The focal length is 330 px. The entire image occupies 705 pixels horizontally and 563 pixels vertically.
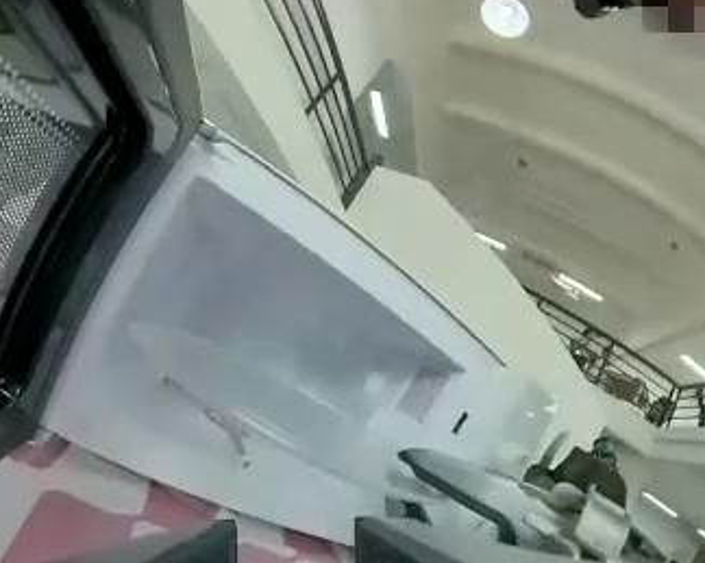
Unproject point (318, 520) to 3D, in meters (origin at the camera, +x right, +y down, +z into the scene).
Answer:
(-0.028, 0.233, 0.265)

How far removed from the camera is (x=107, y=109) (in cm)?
11.8

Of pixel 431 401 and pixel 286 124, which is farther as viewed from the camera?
pixel 286 124

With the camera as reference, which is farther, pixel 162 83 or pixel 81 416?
pixel 81 416

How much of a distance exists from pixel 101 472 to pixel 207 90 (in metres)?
2.929

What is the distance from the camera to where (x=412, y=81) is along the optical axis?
4288 mm

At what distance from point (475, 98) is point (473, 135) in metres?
0.514

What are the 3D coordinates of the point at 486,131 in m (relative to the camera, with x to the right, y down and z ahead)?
(1.791, -2.057, 4.373)

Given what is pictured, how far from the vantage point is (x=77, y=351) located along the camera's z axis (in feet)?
0.590

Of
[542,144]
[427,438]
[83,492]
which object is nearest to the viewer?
[83,492]

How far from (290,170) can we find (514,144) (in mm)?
3125

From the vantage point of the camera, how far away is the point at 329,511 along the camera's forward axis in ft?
0.890

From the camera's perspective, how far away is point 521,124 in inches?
159.31

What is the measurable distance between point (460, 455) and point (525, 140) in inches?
190.88

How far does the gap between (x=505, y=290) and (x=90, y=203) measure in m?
3.565

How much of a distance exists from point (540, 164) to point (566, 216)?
806 mm

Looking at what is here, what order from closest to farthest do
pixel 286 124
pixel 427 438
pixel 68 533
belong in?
pixel 68 533 < pixel 427 438 < pixel 286 124

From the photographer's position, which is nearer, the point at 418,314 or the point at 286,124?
the point at 418,314

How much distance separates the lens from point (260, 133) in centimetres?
263.6

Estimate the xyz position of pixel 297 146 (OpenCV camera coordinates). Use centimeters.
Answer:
(-44.5, -115.9, 279.5)

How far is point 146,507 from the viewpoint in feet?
0.621

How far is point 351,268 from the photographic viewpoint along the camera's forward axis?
0.247 metres

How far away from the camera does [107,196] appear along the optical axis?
141 mm
